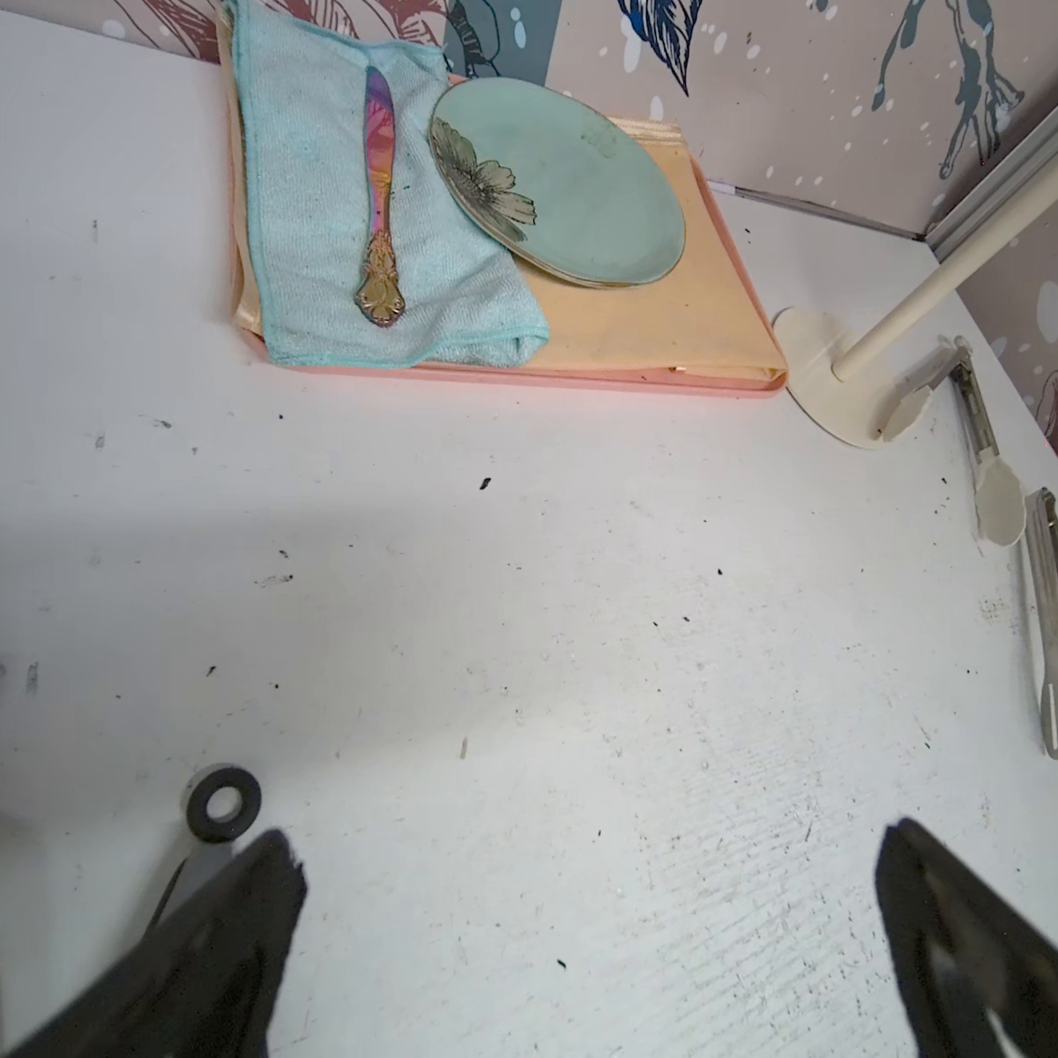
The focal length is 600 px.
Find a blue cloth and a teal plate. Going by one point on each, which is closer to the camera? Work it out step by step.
Blue cloth: at (473, 317), depth: about 32.2 cm
Teal plate: at (550, 178), depth: about 45.0 cm
Compare the depths: 32.2 < 45.0
Closer: blue cloth
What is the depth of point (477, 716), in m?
0.270
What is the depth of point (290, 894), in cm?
9.7
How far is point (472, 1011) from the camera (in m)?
0.222
